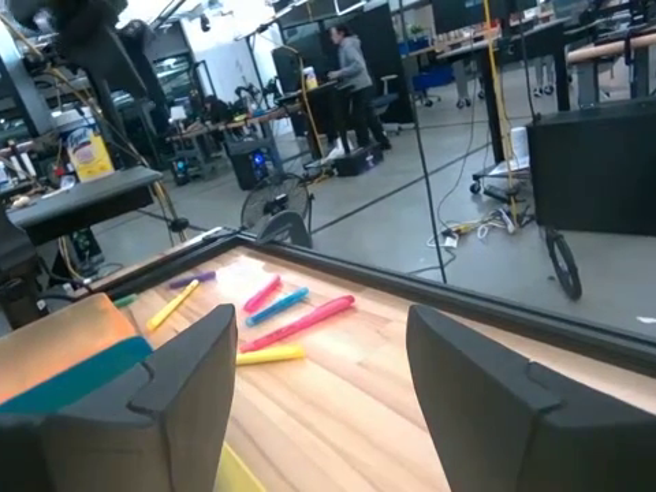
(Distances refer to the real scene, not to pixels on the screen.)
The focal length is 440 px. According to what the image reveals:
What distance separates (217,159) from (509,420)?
568.4 cm

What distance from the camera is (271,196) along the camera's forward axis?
119.60 inches

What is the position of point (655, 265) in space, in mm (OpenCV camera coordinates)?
(1226, 75, 1785)

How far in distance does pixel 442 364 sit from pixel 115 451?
0.064m

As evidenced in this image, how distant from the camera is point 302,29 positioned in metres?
4.484

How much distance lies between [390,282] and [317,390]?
0.576 feet

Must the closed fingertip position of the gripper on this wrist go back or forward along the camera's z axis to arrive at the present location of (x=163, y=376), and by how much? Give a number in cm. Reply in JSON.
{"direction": "back", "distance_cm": 4.4}

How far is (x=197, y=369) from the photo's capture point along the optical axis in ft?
0.228

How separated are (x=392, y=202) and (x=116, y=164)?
2405 millimetres

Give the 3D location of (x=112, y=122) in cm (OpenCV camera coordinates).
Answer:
(-65.6, -37.7, 128.4)

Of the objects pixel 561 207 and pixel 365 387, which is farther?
pixel 561 207

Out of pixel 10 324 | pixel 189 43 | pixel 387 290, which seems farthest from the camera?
pixel 189 43

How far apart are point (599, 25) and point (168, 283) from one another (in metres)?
2.740

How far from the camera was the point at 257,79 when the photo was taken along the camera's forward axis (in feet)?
15.704

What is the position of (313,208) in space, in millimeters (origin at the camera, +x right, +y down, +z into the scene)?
(-136, -328, 3883)

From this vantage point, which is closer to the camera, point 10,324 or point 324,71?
point 10,324

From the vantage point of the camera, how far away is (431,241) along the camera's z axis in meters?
2.606

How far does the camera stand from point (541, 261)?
79.83 inches

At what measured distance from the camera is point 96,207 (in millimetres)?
927

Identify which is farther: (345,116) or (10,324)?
(345,116)

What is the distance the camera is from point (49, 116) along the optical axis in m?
1.003

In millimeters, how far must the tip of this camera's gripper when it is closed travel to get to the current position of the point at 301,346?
343

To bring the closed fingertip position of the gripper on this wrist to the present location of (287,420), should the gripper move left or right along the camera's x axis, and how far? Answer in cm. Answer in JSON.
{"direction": "left", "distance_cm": 3.3}

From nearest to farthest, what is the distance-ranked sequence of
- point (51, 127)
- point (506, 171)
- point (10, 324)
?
point (10, 324)
point (51, 127)
point (506, 171)

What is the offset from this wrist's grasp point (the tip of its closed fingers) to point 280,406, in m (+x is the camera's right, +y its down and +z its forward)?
(-0.040, 0.119, 0.268)

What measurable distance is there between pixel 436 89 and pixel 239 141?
237.3cm

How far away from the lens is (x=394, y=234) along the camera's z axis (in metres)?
2.866
